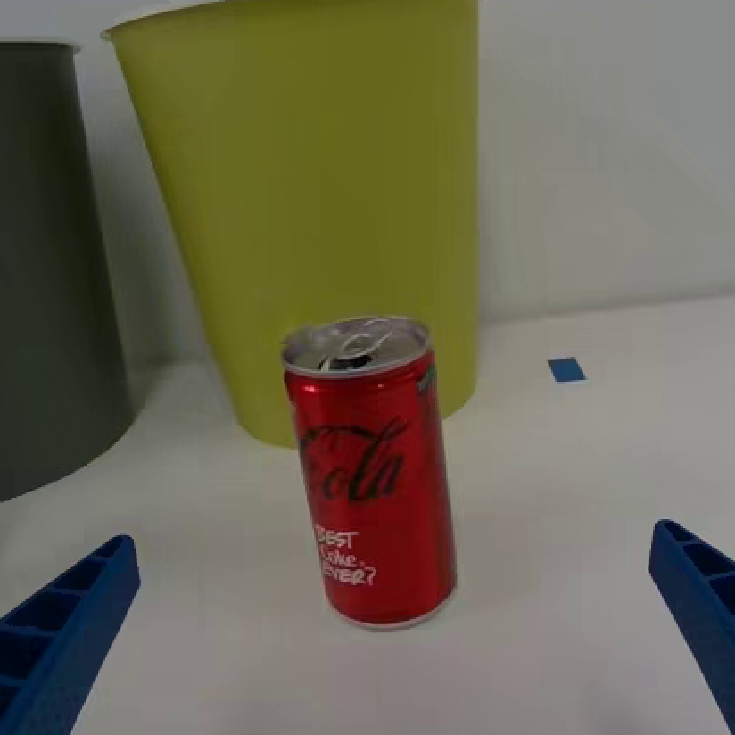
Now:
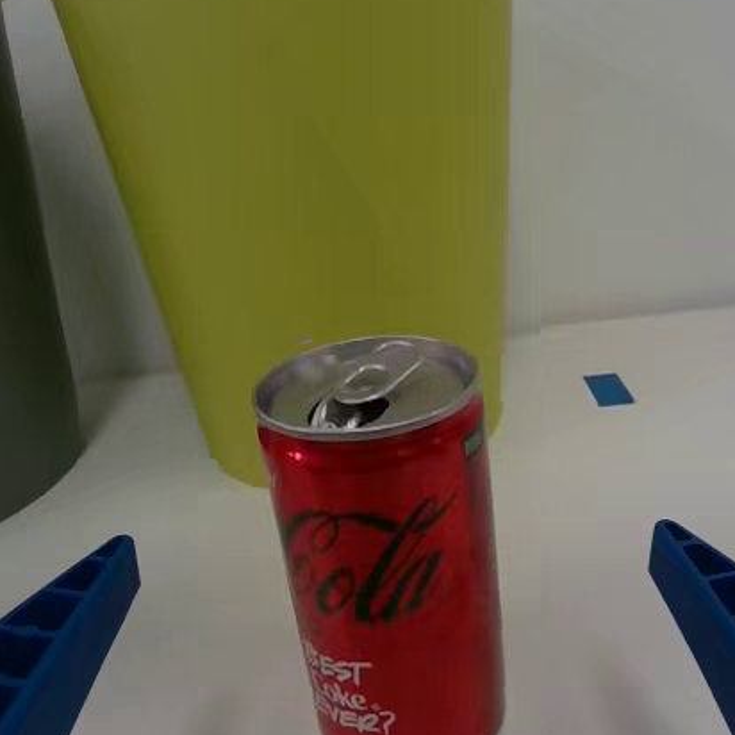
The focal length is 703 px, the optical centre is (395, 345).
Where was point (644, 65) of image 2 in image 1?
[599, 97]
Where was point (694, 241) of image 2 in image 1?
[646, 245]
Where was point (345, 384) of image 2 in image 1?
[343, 347]
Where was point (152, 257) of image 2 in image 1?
[194, 261]
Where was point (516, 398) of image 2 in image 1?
[488, 377]
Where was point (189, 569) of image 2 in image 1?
[225, 503]
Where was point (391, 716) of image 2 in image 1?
[373, 570]
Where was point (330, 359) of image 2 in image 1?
[335, 332]
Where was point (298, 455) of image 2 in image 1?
[312, 389]
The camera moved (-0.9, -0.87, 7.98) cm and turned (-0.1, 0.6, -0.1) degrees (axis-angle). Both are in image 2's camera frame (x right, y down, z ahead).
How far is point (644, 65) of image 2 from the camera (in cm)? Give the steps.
Match in image 1: (599, 97)
Lens distortion: small
Without the rotation = (599, 97) rotated by (0.1, -0.6, 0.1) degrees = (592, 97)
Disparity in x = 592 - 644 = -52 px
Pixels from centre = 592 - 395 = 197 px
Depth = (focal length × move right - pixels from centre × move ahead) / disparity = (703 × (-0.9) - 197 × 7.98) / (-52) = (-632.7 - 1572.06) / (-52) = -2204.76 / (-52) = 42.4 cm
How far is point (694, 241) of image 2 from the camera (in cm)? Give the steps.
Match in image 1: (646, 245)
Lens distortion: small
Without the rotation = (646, 245) rotated by (0.1, -0.6, 0.1) degrees = (638, 245)
Disparity in x = 638 - 694 = -56 px
Pixels from centre = 638 - 395 = 243 px
Depth = (focal length × move right - pixels from centre × move ahead) / disparity = (703 × (-0.9) - 243 × 7.98) / (-56) = (-632.7 - 1939.14) / (-56) = -2571.84 / (-56) = 45.9 cm
